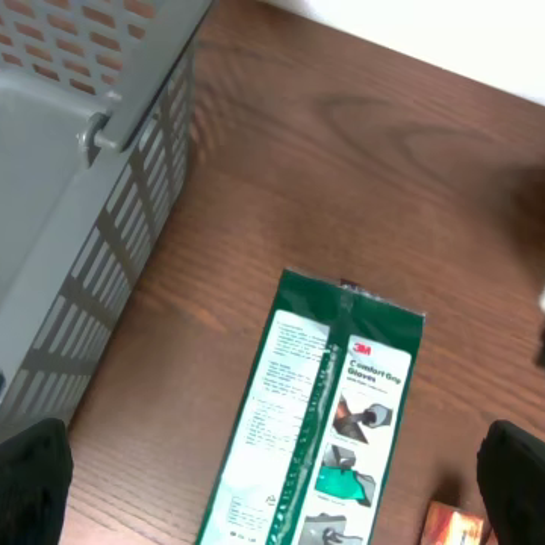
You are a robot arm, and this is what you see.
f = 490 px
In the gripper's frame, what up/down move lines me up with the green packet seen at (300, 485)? 26 centimeters down
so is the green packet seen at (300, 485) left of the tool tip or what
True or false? False
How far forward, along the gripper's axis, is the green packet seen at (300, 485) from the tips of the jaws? 21 centimeters
